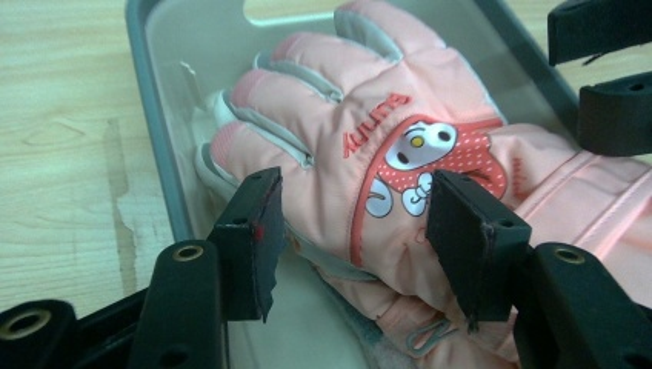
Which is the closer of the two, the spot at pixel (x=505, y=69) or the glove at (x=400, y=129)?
glove at (x=400, y=129)
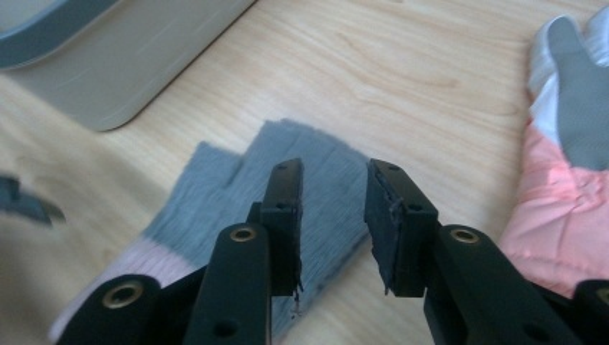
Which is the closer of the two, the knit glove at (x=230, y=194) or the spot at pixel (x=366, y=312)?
spot at pixel (x=366, y=312)
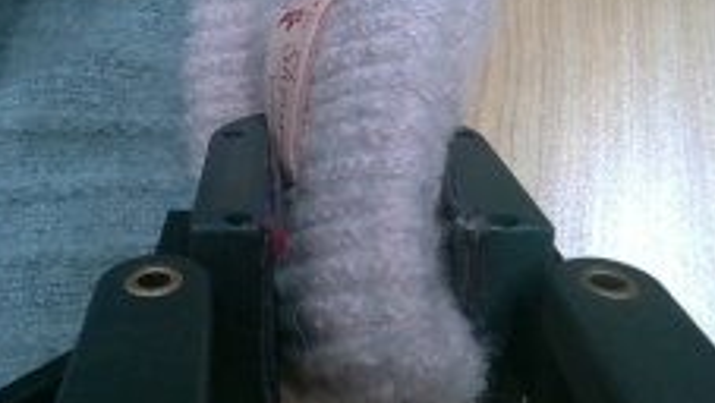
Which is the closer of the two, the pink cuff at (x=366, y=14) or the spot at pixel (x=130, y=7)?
pink cuff at (x=366, y=14)
